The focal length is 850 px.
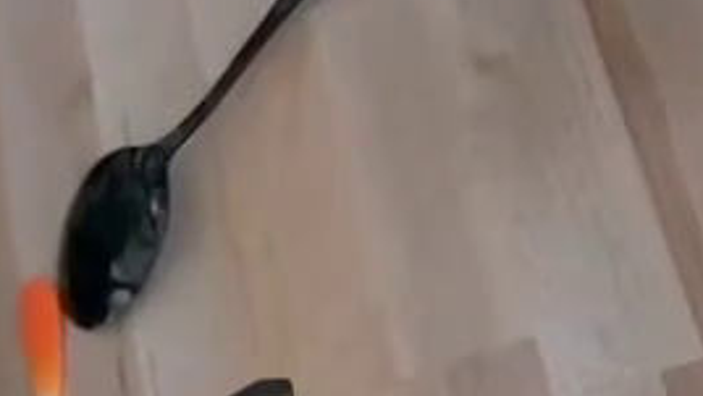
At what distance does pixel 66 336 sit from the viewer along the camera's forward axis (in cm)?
31.2

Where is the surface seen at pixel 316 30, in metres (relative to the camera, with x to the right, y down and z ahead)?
(-0.011, -0.056, 0.300)

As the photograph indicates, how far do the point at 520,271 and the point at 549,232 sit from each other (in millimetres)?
14

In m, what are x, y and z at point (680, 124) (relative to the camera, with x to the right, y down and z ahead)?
(0.095, -0.021, 0.239)

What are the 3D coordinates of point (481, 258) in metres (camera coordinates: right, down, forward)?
(0.039, 0.018, 0.254)

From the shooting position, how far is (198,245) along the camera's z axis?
0.980 ft

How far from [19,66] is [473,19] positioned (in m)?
0.18

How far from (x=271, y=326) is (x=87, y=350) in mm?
73

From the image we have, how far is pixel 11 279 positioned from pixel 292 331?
119 millimetres

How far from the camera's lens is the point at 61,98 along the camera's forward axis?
1.122ft

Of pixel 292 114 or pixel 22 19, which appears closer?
pixel 292 114

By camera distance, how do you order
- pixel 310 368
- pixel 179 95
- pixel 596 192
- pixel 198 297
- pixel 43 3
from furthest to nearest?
pixel 43 3
pixel 179 95
pixel 198 297
pixel 310 368
pixel 596 192

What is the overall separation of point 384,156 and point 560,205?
6.0cm

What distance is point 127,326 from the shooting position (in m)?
0.30

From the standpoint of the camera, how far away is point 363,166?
11.00 inches

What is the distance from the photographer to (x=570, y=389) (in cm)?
23.3

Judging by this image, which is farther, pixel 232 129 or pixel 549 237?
pixel 232 129

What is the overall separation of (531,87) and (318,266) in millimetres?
87

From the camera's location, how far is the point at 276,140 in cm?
29.6

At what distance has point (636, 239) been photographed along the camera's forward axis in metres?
0.24

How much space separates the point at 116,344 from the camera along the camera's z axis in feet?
0.99

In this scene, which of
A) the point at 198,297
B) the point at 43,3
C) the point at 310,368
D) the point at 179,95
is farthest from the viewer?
the point at 43,3
